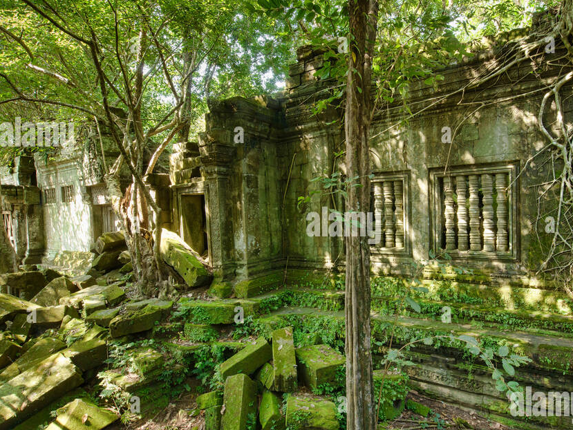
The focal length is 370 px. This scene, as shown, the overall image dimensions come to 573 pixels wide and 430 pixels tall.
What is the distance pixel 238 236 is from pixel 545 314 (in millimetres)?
4898

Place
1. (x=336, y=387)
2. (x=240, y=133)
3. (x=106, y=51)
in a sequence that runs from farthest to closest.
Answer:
(x=106, y=51), (x=240, y=133), (x=336, y=387)

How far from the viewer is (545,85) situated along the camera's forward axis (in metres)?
4.44

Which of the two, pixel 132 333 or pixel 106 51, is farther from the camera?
pixel 106 51

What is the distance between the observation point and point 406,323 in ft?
14.8

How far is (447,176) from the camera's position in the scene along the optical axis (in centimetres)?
522

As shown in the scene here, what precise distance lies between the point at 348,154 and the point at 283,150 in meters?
4.96

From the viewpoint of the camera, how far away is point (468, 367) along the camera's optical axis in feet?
12.6

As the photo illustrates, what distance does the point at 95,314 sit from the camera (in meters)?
6.23

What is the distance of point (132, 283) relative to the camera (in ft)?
26.9

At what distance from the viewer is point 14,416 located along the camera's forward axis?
4.29 metres

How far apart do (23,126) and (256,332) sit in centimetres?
1154

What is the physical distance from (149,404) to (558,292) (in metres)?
5.41

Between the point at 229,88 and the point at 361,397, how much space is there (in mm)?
12571

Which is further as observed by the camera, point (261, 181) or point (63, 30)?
point (261, 181)

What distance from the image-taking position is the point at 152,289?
24.0ft

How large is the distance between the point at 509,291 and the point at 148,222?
21.1 feet

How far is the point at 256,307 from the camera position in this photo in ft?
19.4

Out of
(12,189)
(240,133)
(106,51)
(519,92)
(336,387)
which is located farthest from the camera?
(12,189)

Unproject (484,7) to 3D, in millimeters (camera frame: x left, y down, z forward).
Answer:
(-4976, -5148, 9143)

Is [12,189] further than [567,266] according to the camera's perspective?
Yes

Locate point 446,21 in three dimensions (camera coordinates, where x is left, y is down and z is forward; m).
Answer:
(-1.03, -1.22, 2.35)

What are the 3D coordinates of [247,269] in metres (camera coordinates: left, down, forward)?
(0.63, 0.98, 6.51)
